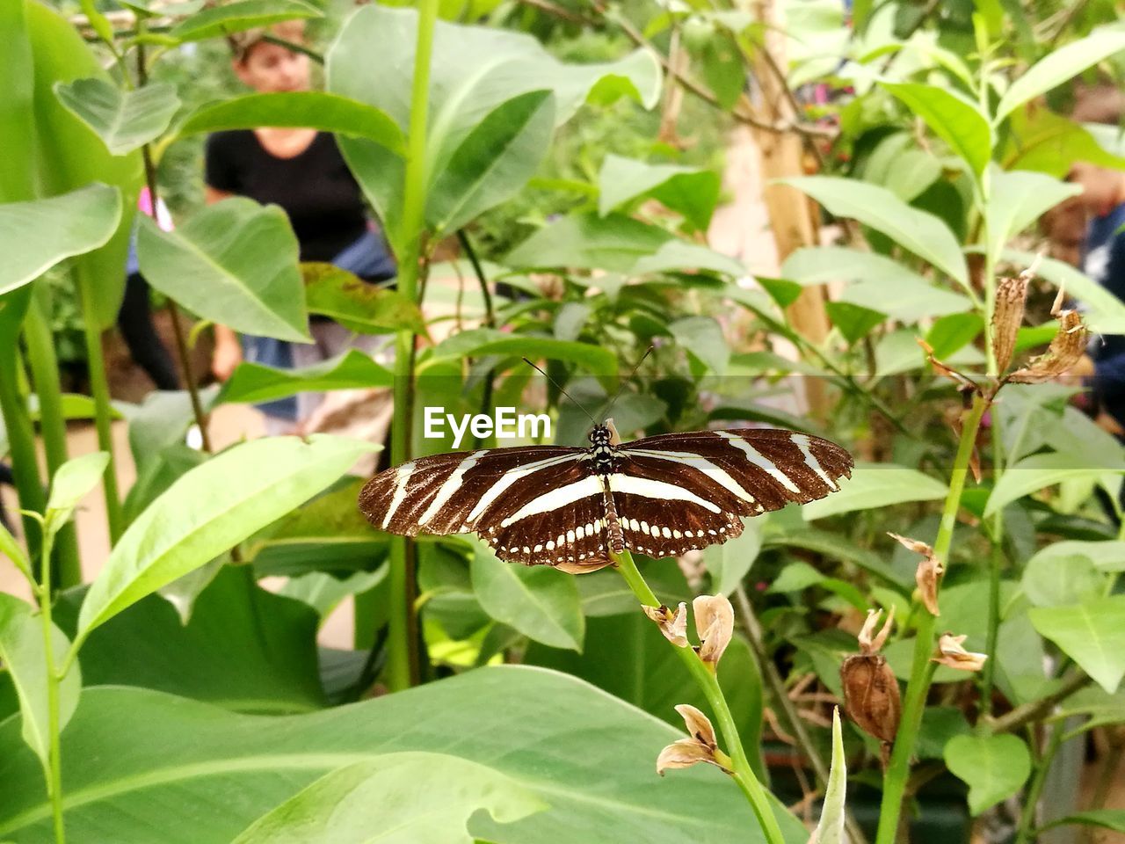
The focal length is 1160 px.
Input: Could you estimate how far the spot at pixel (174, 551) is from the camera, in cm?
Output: 22.4 cm
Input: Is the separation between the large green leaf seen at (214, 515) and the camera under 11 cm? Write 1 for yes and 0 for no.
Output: 0
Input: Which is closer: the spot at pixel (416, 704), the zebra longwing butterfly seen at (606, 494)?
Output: the zebra longwing butterfly seen at (606, 494)
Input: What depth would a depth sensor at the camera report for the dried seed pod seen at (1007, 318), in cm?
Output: 18.8 cm
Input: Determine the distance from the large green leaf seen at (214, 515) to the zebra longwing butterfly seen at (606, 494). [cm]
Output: 8.2 cm
